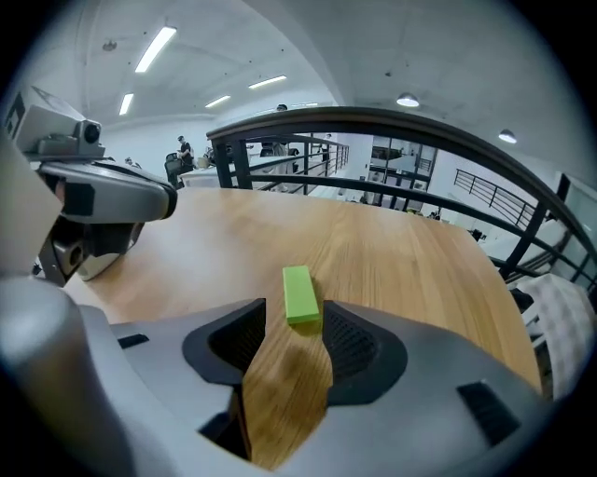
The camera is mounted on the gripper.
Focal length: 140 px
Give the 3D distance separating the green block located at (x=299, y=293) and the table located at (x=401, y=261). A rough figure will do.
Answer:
Between the green block located at (x=299, y=293) and the table located at (x=401, y=261), the distance is 6 inches.
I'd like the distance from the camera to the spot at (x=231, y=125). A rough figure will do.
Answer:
From where the picture was taken, the spot at (x=231, y=125) is about 19 inches away.
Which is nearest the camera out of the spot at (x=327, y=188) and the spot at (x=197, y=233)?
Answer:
In the depth comparison of the spot at (x=327, y=188) and the spot at (x=197, y=233), the closer one is the spot at (x=197, y=233).
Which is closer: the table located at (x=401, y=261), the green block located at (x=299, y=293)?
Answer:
Depth-wise, of the table located at (x=401, y=261) and the green block located at (x=299, y=293), the nearer is the green block.
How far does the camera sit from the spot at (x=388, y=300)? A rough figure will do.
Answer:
The camera sees the spot at (x=388, y=300) at a depth of 5 inches.
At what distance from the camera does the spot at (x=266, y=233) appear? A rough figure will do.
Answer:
The spot at (x=266, y=233) lies at roughly 10 inches from the camera.
